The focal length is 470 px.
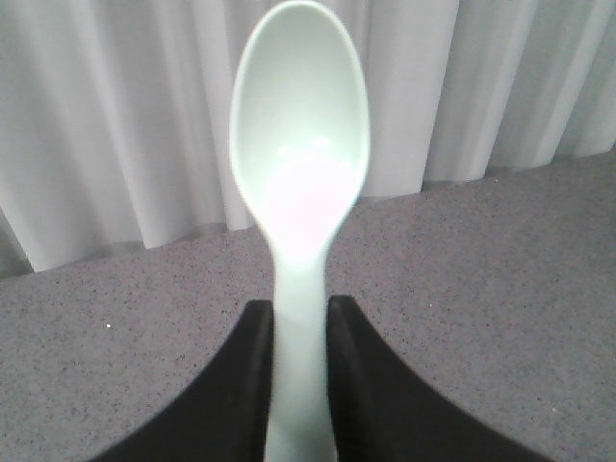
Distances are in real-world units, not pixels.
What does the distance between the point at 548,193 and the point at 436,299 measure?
29.5cm

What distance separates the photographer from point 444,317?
0.581 metres

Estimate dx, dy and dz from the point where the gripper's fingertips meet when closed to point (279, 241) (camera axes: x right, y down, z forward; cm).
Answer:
(-0.5, -2.3, 0.2)

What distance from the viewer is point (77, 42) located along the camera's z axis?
49.4 centimetres

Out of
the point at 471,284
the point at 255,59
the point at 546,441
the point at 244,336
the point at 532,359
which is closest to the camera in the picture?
the point at 244,336

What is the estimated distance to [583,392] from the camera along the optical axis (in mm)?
506

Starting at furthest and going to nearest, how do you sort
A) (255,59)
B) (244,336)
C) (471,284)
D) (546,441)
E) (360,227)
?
(360,227), (471,284), (546,441), (255,59), (244,336)

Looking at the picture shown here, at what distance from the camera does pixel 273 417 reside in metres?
0.117

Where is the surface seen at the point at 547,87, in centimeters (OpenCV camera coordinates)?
(37.4, -18.7, 72.0)

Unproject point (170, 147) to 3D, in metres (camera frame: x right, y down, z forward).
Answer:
(-0.164, -0.085, 0.627)

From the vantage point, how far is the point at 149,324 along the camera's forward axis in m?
0.583

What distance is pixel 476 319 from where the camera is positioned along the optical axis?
1.895ft

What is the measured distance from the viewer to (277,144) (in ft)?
0.502

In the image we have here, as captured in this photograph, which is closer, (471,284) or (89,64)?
(89,64)

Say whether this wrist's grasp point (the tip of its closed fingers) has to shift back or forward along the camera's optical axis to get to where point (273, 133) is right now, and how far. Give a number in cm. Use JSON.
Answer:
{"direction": "forward", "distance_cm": 3.3}

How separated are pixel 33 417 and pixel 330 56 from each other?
1.733 ft

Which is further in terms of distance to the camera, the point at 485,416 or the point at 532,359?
the point at 532,359

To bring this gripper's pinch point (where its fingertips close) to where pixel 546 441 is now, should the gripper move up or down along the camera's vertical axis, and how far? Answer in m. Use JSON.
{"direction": "down", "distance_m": 0.192}

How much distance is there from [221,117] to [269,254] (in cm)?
20.1

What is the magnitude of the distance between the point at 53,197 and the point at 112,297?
5.91 inches

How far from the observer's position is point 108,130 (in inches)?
22.28

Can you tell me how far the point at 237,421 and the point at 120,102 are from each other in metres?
0.524

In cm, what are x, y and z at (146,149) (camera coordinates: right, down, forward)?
(-18.5, -7.8, 59.5)

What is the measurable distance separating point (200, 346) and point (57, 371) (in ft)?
0.521

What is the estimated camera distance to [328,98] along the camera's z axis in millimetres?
153

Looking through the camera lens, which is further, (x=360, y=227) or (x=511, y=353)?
(x=360, y=227)

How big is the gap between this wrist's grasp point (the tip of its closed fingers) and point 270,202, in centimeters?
4.0
